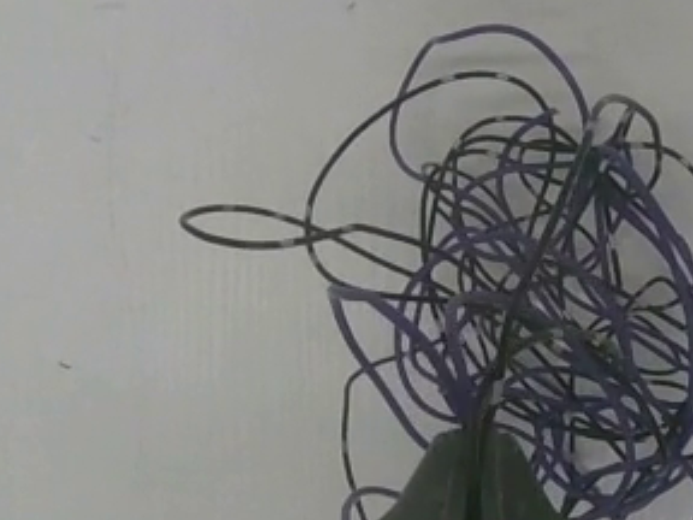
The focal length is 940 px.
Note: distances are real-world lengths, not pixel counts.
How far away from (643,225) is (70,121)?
20.0 centimetres

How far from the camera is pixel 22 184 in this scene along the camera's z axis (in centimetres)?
35.2

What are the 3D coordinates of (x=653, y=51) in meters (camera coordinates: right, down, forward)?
(0.093, -0.064, 0.281)

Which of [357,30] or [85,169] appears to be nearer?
[357,30]

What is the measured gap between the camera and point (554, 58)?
0.288 m

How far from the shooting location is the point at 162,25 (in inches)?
13.23

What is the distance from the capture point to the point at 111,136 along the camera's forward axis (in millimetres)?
341

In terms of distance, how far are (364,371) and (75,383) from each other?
10.7cm

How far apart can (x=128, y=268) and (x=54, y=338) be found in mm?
39

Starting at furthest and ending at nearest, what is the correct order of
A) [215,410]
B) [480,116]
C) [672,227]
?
1. [215,410]
2. [480,116]
3. [672,227]

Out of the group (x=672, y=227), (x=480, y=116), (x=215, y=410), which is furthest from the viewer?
(x=215, y=410)

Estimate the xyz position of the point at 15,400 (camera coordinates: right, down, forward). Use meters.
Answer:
(-0.117, 0.050, 0.352)

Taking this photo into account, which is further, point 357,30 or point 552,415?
point 357,30

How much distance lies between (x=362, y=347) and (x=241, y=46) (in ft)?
0.351

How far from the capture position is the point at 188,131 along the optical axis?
331 millimetres

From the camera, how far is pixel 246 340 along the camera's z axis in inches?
12.66

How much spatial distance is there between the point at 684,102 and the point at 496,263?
7.4cm

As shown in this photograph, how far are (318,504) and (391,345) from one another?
59mm

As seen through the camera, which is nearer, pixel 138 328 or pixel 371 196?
pixel 371 196

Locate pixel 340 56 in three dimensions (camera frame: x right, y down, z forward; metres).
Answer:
(-0.001, -0.066, 0.314)

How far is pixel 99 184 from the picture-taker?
13.45 inches

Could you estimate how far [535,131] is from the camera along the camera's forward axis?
0.951ft

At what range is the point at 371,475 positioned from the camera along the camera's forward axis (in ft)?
1.003
